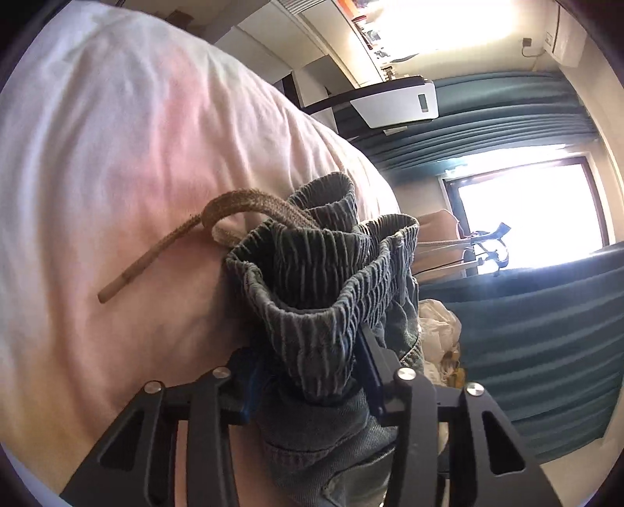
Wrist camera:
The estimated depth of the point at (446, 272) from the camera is 117.2 centimeters.
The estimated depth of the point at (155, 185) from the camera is 7.2 centimeters.
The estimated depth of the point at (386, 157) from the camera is 137.5 centimeters.
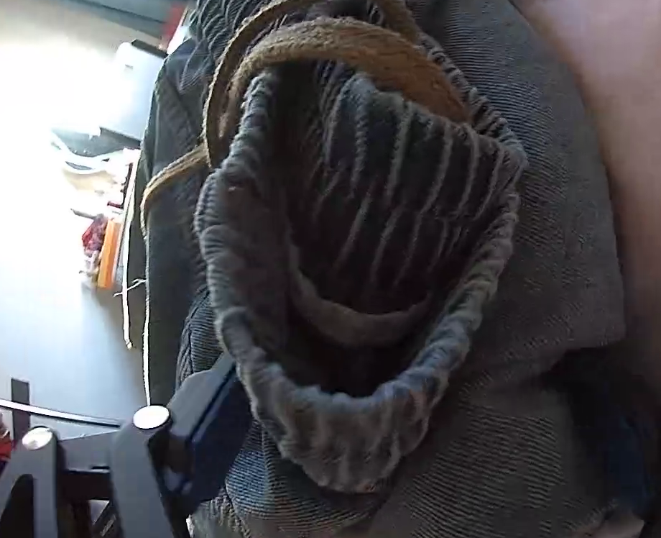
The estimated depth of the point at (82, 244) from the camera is 157.0 centimeters.
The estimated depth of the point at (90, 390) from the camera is 155.6 centimeters.
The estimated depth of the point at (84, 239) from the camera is 155.4 centimeters.
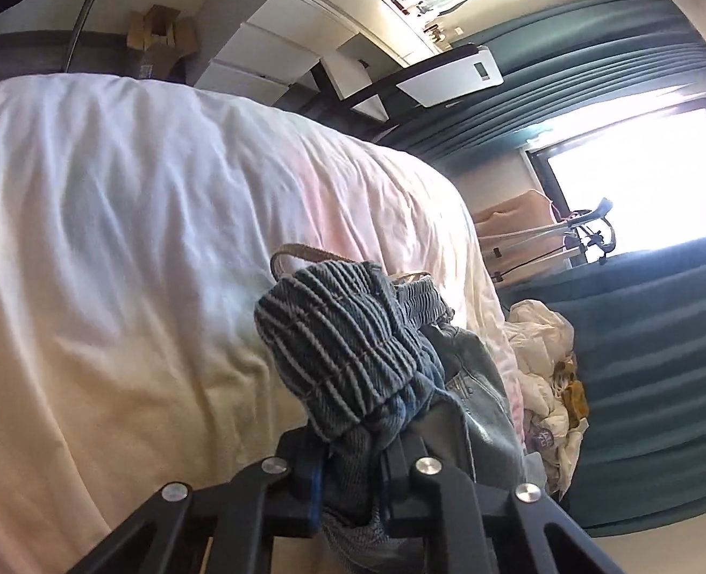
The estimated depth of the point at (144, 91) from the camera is 18.5 centimeters.
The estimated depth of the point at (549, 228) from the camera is 120.7 centimeters.
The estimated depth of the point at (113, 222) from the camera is 14.8 centimeters.
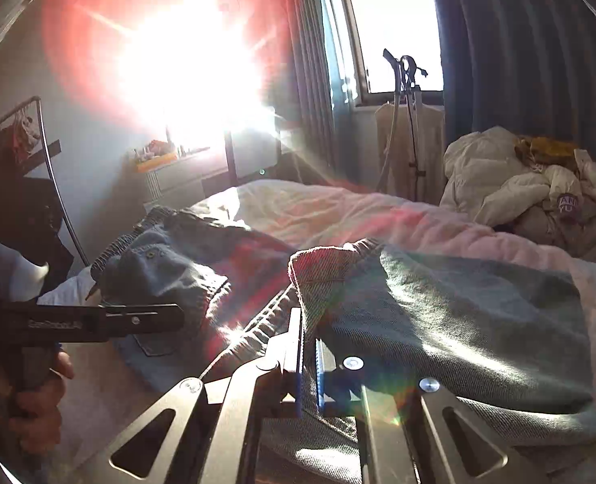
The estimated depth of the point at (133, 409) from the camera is 15.1 centimeters.
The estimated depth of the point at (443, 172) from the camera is 106.9 centimeters.
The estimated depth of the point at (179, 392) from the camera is 5.9 centimeters.
